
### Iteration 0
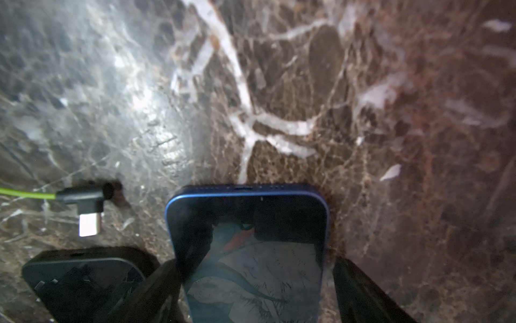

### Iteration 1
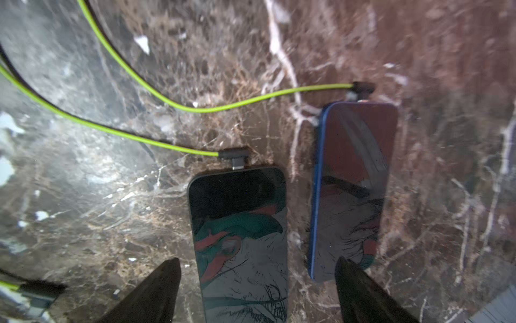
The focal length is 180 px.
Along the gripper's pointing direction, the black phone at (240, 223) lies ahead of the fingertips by four centimetres.
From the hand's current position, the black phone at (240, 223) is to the left.
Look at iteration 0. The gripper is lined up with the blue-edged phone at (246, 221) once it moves zero centimetres left and three centimetres up.
